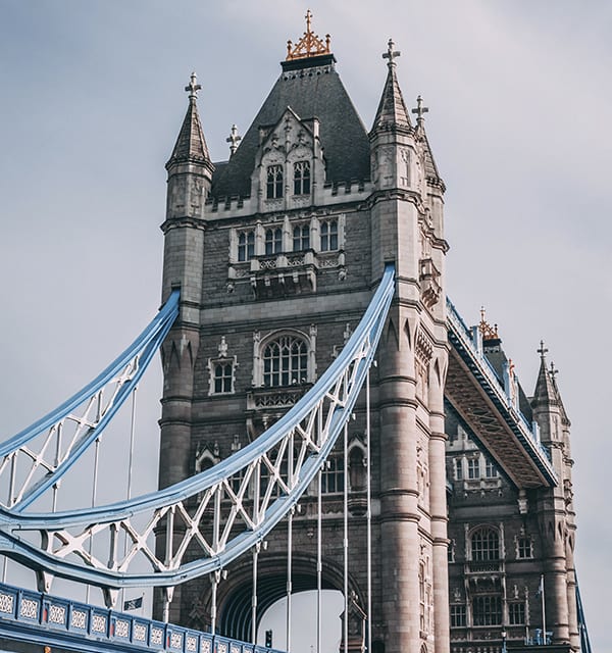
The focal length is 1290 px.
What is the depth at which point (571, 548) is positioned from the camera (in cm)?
7812

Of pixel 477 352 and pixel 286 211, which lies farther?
pixel 477 352

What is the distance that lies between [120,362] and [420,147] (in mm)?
15223

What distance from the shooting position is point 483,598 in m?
75.4

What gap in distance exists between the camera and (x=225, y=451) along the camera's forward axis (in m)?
46.0

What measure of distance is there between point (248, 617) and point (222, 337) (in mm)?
10275

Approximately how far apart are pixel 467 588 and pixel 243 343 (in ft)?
111

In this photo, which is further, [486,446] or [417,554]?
[486,446]

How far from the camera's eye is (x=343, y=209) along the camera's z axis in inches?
1895

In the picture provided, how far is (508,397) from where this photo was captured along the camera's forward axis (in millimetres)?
67188

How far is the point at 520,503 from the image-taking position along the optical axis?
7606cm

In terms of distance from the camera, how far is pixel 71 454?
131ft

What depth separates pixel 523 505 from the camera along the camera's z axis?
7600 centimetres

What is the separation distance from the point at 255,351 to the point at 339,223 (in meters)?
5.74

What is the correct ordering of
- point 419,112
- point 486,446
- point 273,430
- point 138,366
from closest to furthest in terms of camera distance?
point 273,430 < point 138,366 < point 419,112 < point 486,446

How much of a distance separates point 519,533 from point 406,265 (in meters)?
33.4

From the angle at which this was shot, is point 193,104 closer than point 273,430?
No

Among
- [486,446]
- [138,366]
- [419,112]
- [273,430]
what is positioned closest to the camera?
[273,430]

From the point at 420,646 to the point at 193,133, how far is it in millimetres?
21501

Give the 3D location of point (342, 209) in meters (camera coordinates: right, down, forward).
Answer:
(1.35, -4.36, 48.16)

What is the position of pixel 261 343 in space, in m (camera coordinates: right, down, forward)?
(-1.62, 0.61, 47.09)

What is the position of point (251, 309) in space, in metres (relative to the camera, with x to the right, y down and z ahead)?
(-2.02, -0.62, 47.72)

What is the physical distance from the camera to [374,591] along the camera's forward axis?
42.8 m
